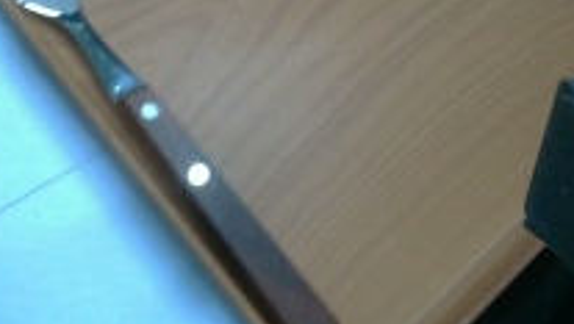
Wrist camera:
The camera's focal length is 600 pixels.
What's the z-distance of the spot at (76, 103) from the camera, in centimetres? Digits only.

19

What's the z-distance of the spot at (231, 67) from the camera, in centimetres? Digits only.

22

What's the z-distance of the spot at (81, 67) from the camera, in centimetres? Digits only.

20

